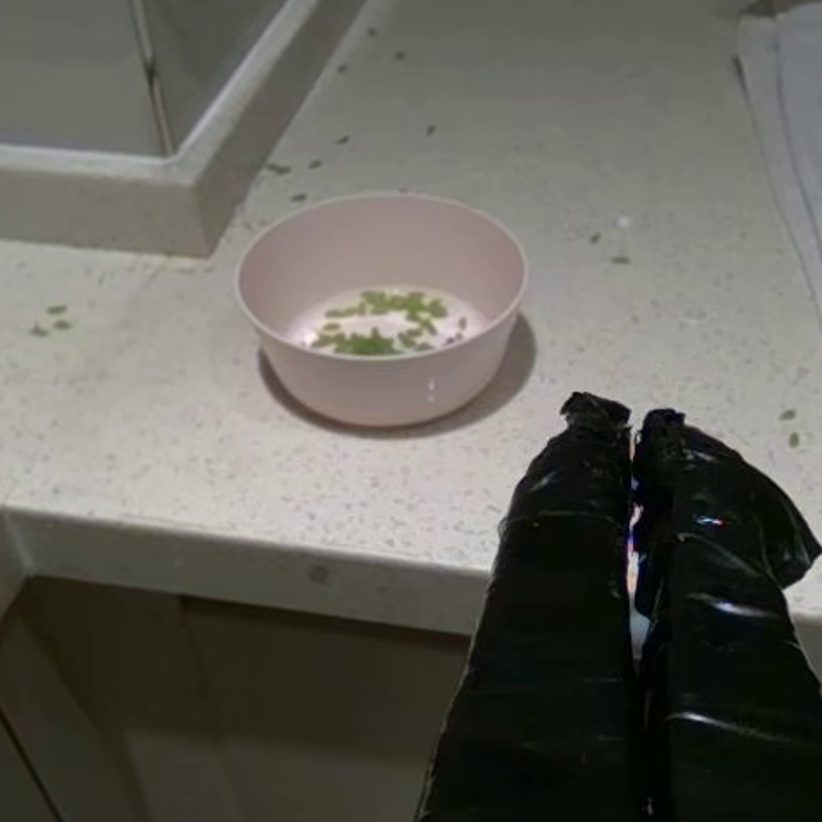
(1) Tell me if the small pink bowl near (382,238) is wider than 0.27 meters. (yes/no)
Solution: No
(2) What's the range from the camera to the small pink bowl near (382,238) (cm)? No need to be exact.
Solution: About 52 centimeters
